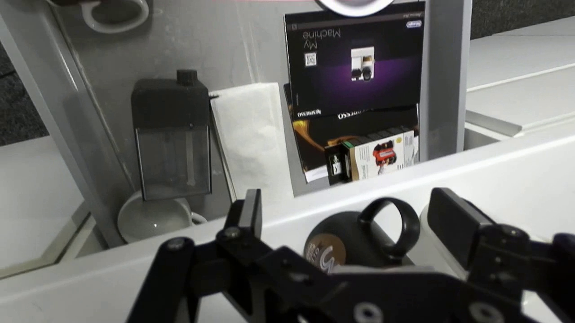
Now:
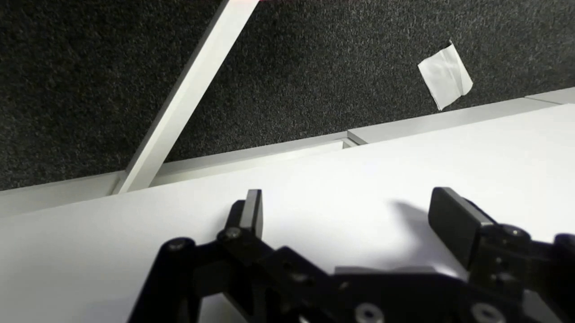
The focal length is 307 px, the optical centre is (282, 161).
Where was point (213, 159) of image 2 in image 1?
hidden
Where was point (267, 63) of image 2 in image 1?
hidden
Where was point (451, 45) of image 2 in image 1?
out of view
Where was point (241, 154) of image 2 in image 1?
hidden
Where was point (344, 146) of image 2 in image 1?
hidden
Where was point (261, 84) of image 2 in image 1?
hidden
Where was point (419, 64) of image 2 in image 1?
hidden
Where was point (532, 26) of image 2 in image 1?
out of view
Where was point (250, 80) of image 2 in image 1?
hidden
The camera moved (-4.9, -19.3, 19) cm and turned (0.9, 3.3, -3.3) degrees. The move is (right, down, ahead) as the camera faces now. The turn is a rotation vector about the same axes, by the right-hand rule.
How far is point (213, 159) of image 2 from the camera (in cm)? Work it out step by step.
In image 1: hidden, so can't triangulate
Depth: about 86.8 cm
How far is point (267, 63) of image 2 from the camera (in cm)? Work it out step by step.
In image 1: hidden, so can't triangulate
Depth: about 87.8 cm
